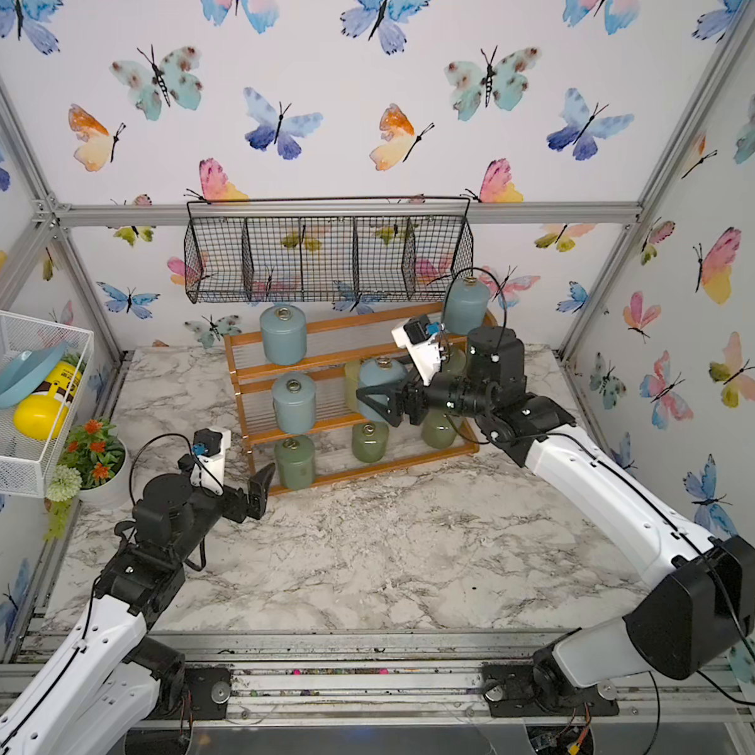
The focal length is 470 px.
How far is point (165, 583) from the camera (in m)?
0.563
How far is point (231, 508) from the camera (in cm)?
68.3
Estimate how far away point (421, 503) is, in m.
0.971
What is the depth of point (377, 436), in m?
0.967
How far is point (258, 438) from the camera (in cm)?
87.5
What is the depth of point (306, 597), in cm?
85.3
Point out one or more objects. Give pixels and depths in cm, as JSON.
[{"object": "yellow mustard bottle", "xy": [41, 414], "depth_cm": 71.0}, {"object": "potted orange flower plant", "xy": [92, 469], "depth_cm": 86.4}, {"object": "green canister", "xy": [295, 453], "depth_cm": 92.1}]
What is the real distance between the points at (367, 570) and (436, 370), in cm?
41.9
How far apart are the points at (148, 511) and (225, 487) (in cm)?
14.4
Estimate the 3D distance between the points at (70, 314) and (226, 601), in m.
0.717
